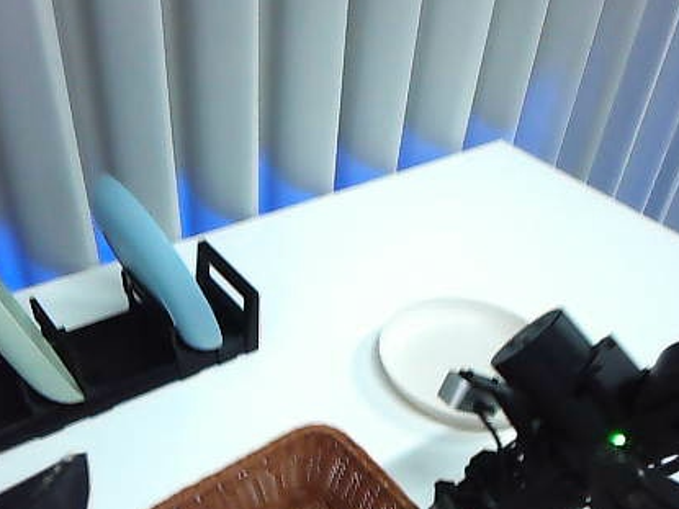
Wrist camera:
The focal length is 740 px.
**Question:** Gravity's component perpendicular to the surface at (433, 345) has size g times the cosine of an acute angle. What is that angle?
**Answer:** 2°

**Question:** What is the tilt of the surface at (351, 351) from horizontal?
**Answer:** 0°

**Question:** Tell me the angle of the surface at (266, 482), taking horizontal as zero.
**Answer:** 71°

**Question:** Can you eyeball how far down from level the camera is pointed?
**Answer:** 33°

